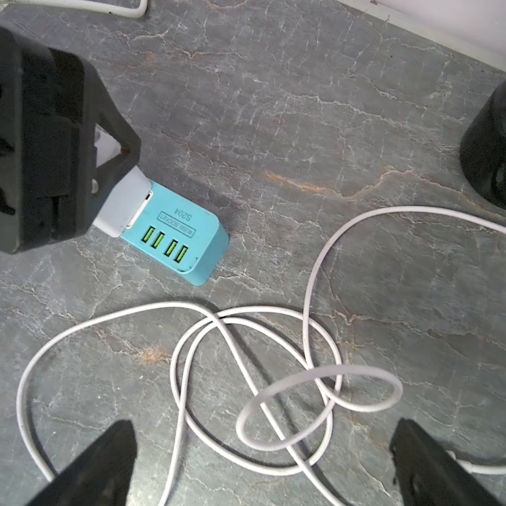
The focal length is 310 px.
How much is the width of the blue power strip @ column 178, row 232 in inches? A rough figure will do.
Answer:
2 inches.
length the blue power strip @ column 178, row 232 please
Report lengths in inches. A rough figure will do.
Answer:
3 inches.
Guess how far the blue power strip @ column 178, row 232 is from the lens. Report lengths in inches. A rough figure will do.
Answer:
9 inches.
